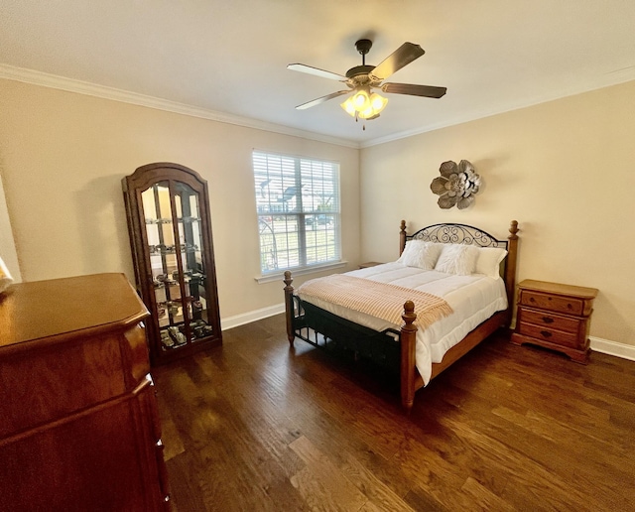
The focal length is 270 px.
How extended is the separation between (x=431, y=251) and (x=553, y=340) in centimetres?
150

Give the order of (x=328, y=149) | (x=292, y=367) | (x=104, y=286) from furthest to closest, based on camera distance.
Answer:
1. (x=328, y=149)
2. (x=292, y=367)
3. (x=104, y=286)

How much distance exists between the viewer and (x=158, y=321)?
267cm

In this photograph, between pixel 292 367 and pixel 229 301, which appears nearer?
pixel 292 367

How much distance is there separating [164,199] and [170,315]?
47.1 inches

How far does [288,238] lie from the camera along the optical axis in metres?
4.05

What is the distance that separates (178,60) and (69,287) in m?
1.88

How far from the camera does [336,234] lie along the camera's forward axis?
4691mm

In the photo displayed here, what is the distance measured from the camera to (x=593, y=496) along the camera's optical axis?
4.56ft

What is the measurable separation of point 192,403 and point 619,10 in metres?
3.89

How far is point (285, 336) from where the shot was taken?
10.7 ft

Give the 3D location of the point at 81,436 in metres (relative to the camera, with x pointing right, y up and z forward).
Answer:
(-0.61, -0.46, 0.70)

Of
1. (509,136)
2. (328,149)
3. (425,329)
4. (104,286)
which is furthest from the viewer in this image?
(328,149)

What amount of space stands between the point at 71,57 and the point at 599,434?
4475 mm

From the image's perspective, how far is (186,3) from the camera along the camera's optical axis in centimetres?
151

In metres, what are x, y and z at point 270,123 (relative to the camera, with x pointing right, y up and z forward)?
(-0.62, 1.74, 3.57)

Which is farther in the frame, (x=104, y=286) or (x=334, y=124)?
(x=334, y=124)

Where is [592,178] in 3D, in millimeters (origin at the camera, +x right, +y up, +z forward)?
(2695, 762, 2662)

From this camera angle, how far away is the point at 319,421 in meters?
1.93

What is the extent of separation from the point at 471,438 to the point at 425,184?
3180 millimetres

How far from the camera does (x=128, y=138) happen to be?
2689 mm

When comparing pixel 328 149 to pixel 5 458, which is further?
pixel 328 149

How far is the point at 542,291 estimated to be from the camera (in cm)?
272
